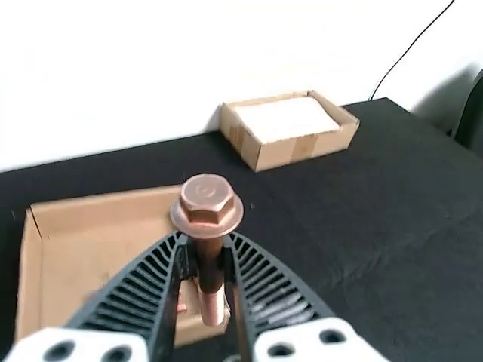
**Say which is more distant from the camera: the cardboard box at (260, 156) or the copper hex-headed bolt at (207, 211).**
The cardboard box.

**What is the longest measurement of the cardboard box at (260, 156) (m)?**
0.194 m.

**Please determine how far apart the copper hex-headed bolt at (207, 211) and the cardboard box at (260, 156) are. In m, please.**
0.339 m.

